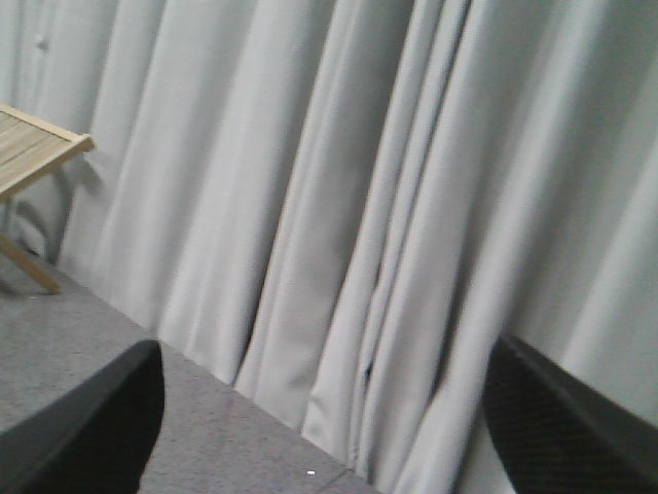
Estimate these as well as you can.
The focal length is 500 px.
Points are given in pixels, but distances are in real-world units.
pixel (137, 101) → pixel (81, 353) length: 16.1 inches
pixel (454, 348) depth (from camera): 21.7 inches
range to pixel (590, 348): 18.2 inches
